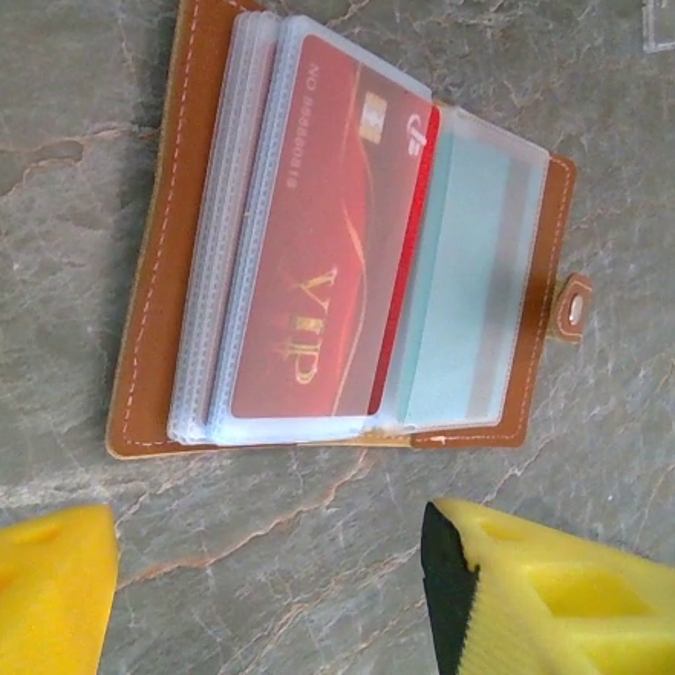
What is the Euclidean distance between the red card near column 357, row 124 and the brown leather wallet near column 211, row 2 (millimetres)? 43
i need the depth for the red card near column 357, row 124
Report lengths in millimetres. 143
Roughly how long would you say the red card near column 357, row 124 is (millimetres)? 85
Report the depth value at the brown leather wallet. Report lengths in millimetres. 125
